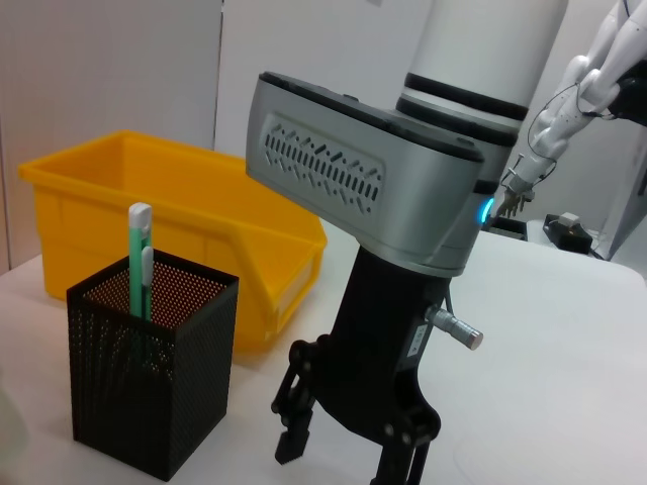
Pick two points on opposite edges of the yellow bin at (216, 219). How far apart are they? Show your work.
Real size ≈ 24.0 cm
Edges: (36, 194), (316, 277)
Apparent size = √((316 − 36)² + (277 − 194)²) = 292 px
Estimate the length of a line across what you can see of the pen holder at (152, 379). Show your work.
Real size ≈ 9.9 cm
Edges: (69, 357), (230, 371)
Apparent size = √((230 − 69)² + (371 − 357)²) = 162 px
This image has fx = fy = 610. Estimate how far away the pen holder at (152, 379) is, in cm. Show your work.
Depth = focal length × real size ÷ apparent size = 610 × 9.9 ÷ 162 = 37.3 cm
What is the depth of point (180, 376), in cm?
34.6
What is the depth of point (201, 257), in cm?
45.6
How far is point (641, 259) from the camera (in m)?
1.935
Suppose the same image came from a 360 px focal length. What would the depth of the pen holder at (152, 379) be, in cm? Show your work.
Depth = focal length × real size ÷ apparent size = 360 × 9.9 ÷ 162 = 22.0 cm
